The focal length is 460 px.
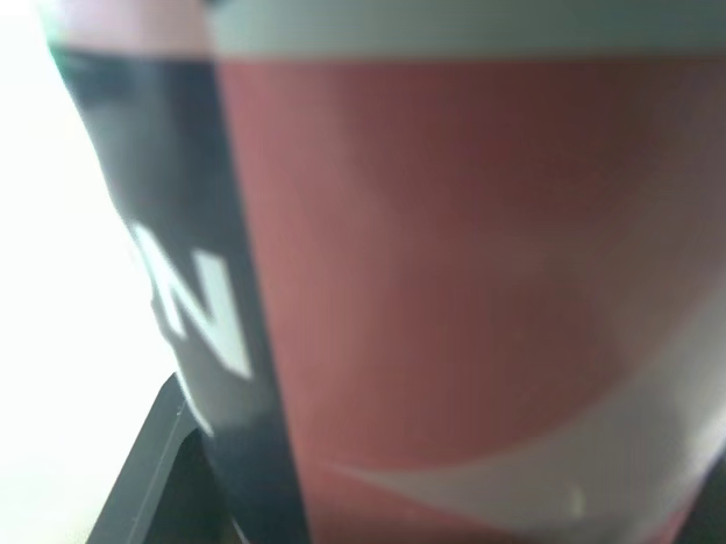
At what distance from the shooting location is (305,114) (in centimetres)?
4.8

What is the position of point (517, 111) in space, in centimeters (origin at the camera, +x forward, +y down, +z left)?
(4.7, -1.7, -1.6)

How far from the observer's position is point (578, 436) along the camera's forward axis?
5.9 cm

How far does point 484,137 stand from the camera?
0.05 m

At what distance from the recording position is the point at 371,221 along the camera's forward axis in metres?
0.05

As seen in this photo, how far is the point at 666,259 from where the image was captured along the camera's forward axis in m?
0.05

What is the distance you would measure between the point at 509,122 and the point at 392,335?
2.6 centimetres

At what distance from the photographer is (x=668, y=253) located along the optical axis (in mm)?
52

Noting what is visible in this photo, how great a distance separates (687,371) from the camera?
61mm

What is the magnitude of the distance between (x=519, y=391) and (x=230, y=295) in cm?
3.7

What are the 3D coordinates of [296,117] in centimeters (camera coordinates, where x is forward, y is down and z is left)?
(4.8, -1.6, 0.7)

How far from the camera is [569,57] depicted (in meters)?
0.05

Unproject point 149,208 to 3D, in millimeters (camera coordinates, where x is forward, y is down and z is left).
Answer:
(60, -8, 28)

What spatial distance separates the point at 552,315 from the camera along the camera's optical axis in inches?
2.04

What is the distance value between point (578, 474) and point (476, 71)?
5.3 cm

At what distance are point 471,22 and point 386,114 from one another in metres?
0.01
